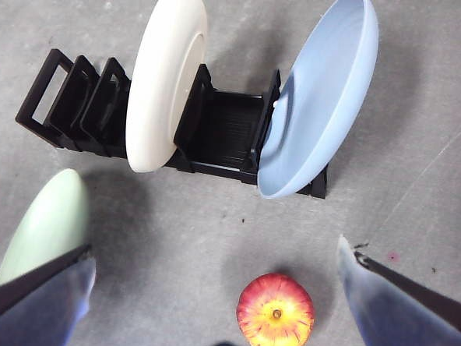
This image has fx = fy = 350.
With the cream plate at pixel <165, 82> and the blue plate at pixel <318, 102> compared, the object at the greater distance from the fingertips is the blue plate.
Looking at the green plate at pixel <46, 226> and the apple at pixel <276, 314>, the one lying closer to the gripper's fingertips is the apple.
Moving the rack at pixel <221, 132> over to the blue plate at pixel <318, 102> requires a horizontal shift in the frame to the right.
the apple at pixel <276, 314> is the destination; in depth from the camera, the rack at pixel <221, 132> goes closer
